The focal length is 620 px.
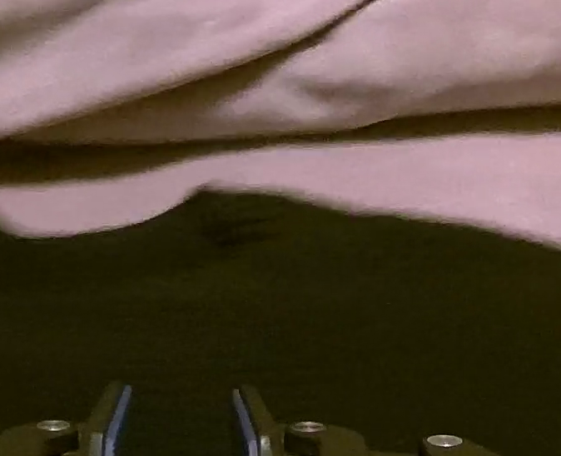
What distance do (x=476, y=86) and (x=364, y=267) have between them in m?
0.165

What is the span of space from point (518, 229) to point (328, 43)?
158 millimetres

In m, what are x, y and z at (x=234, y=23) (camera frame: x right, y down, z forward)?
(-0.026, -0.125, 0.366)

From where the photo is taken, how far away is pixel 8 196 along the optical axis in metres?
0.366

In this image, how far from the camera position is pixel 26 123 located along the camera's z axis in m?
0.356

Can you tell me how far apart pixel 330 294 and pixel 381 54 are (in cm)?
17.7

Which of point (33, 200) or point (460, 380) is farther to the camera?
point (33, 200)

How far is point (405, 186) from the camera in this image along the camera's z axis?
34.1 cm

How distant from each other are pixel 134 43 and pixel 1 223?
0.136 m

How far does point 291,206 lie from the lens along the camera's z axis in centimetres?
30.4

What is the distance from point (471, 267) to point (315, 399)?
95 mm

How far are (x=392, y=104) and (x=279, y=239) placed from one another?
5.18 inches

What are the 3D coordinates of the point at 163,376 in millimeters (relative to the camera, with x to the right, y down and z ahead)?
(-43, 55, 223)

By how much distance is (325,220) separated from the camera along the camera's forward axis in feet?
0.966

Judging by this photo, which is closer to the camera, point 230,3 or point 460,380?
point 460,380

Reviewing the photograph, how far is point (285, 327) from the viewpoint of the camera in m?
0.241

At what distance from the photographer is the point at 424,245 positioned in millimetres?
274

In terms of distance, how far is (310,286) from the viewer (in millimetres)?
259

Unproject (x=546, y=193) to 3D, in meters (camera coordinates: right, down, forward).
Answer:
(0.150, -0.020, 0.326)

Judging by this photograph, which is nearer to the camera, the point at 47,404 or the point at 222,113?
the point at 47,404

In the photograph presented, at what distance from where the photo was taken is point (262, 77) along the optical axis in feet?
1.213

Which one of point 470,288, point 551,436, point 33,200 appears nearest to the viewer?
point 551,436

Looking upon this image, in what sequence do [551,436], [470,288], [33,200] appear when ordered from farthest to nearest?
1. [33,200]
2. [470,288]
3. [551,436]
